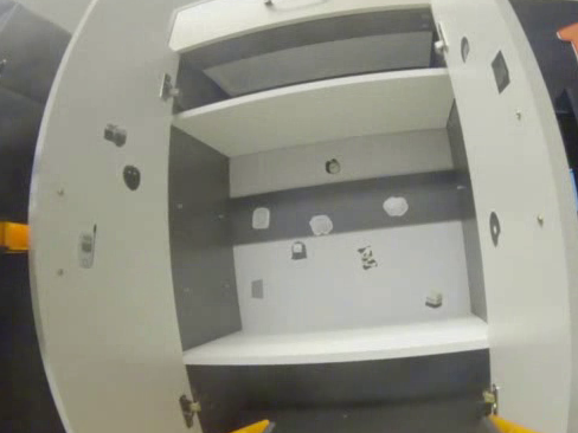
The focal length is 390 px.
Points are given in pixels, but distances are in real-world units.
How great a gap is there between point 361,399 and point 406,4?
93.9cm

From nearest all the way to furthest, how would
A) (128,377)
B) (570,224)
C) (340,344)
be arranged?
(570,224) → (128,377) → (340,344)

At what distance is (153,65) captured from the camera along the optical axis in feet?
1.924

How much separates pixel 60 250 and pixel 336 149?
60.7cm

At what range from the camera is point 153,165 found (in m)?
0.580

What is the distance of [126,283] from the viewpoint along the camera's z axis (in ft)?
1.563

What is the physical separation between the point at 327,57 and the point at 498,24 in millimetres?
509

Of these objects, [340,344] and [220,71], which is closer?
[340,344]

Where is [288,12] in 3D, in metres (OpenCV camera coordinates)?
(-0.025, -0.422, 0.603)

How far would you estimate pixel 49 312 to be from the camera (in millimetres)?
338

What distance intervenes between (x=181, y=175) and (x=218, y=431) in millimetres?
522

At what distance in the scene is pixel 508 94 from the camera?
0.902 ft

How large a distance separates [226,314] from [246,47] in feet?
1.983

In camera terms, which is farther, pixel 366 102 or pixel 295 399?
pixel 295 399

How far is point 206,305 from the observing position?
687mm

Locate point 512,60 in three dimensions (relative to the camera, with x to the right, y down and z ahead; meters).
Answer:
(0.170, -0.154, 0.250)

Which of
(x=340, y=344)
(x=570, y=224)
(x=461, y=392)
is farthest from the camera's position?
(x=461, y=392)

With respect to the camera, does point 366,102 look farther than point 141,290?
Yes

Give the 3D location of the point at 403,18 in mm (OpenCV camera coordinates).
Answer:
(177, -416, 582)

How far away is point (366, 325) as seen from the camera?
0.755 m

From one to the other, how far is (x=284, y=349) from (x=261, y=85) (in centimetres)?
64.2

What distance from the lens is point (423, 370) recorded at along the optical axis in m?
0.744

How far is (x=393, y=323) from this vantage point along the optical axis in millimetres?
706
